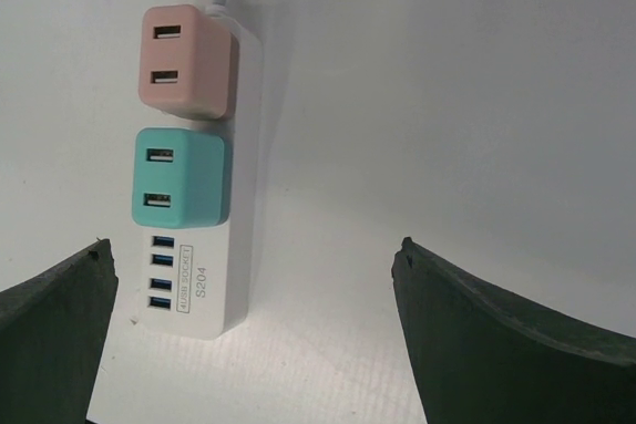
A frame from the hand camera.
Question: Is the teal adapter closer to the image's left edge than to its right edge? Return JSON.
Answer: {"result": "yes"}

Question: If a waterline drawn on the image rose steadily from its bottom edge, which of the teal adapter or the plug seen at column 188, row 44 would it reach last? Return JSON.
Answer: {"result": "the plug"}

